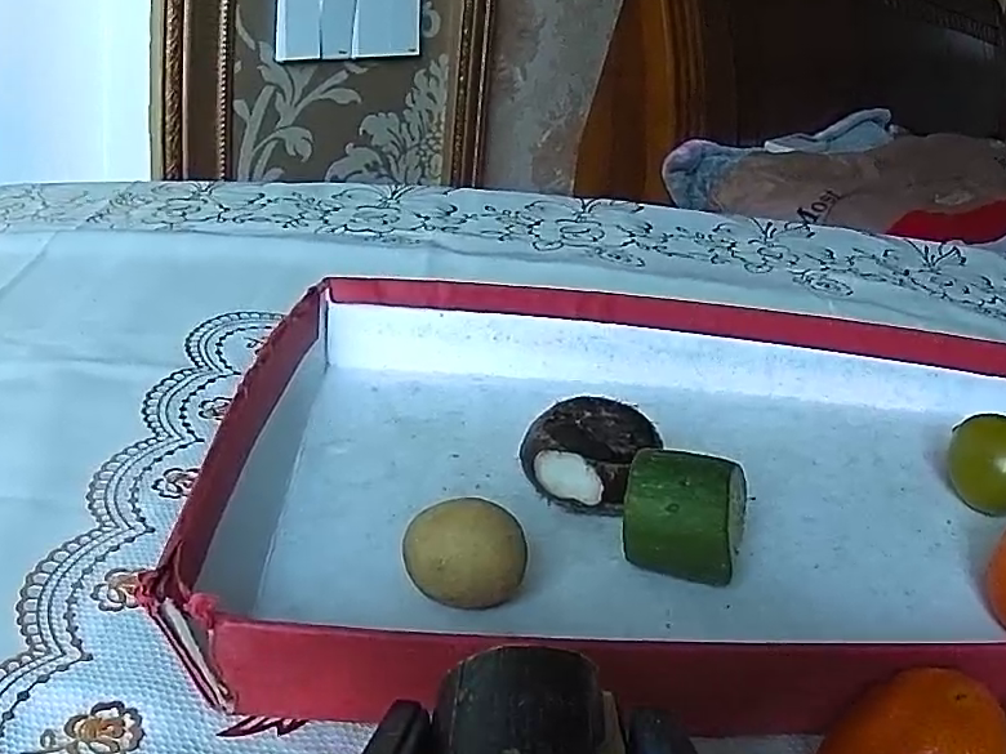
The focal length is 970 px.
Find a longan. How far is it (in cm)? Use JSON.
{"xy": [463, 552], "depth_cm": 23.0}
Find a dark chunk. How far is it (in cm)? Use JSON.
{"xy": [570, 455], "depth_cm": 27.5}
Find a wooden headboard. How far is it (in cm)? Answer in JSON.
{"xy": [783, 36], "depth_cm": 133.5}
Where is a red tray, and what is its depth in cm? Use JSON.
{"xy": [796, 661], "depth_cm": 19.3}
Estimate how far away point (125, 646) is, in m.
0.216
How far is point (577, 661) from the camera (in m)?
0.148
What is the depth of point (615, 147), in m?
1.224
